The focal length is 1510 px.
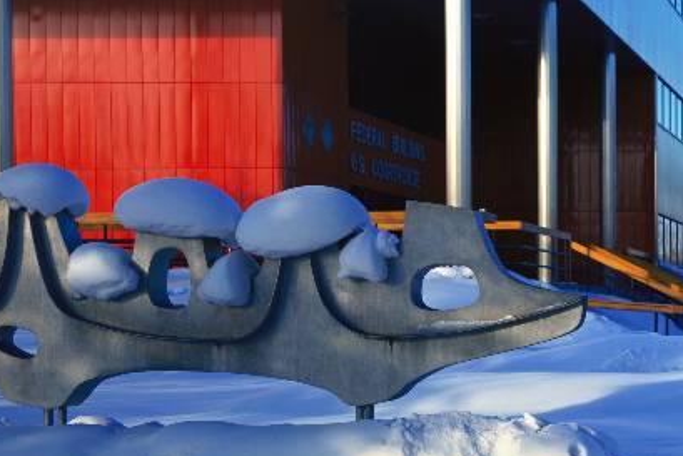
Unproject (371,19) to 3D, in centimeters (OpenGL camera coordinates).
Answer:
(72, 498, -3590)

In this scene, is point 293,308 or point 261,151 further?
point 261,151

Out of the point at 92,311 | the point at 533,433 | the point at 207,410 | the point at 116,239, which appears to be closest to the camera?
the point at 533,433

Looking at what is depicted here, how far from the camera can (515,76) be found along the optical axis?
43874 mm

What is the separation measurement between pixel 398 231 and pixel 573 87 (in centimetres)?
1607

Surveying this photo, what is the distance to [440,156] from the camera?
4274 centimetres

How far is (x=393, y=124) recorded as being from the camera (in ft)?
128

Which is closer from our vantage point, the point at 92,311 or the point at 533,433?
the point at 533,433

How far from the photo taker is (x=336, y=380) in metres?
9.48

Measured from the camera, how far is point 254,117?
96.3ft

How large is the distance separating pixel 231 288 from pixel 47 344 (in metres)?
1.38

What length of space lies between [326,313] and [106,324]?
1.51m

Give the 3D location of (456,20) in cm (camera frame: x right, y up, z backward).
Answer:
(200, 360, -2617)

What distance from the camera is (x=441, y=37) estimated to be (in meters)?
39.4

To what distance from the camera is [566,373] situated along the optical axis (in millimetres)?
15582

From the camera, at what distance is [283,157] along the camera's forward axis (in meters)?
29.5

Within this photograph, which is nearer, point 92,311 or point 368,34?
point 92,311

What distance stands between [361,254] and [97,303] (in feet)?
6.17

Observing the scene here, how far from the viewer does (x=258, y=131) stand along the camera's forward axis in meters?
29.4

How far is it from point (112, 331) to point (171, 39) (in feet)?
65.1

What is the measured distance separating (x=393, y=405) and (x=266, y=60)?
16340 mm

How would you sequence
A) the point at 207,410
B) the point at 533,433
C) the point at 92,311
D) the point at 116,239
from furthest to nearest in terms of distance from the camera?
the point at 116,239 → the point at 207,410 → the point at 92,311 → the point at 533,433

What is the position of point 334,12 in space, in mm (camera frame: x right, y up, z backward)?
(-143, 4596, -32117)
